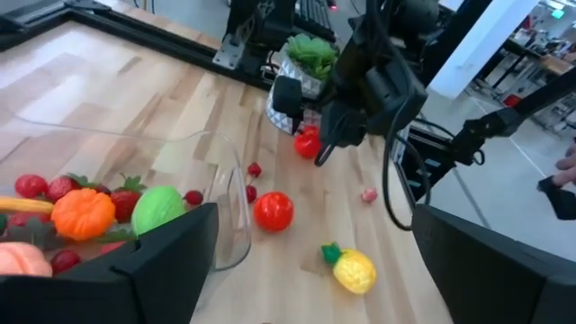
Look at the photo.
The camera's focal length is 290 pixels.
[request] Compute the distance along the gripper's forward axis from the finger tips to the fruit seen at [308, 142]. Measure in millimetres.
[reply] Still 403 millimetres.
[request] Are the gripper and the fruit seen at [308, 142] aligned to within 46 millimetres?
[reply] no
